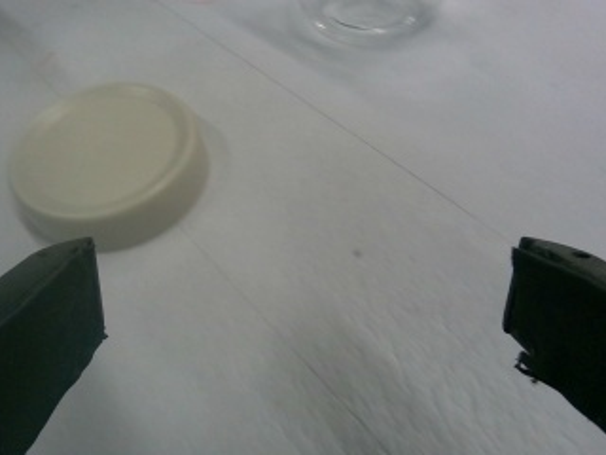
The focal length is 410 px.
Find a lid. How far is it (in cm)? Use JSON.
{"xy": [106, 162], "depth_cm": 17.1}
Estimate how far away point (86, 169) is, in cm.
16.8
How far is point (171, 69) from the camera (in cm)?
23.3
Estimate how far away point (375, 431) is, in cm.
13.0
